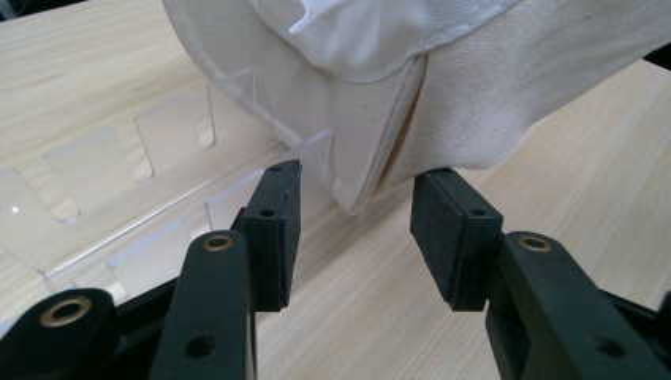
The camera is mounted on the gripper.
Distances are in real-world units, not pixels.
**Find the distance between the point at (598, 122) and the point at (165, 149).**
33.6 centimetres

**How far does the camera sit from the point at (162, 89)?**
27.5 centimetres

**Range to the point at (382, 304)?**
18.4 centimetres

**Report the point-to-point distance between the point at (549, 70) and the point at (382, 304).**
13.3 centimetres

**Could you estimate how far the point at (165, 149) is from the camera?**
18.2 centimetres

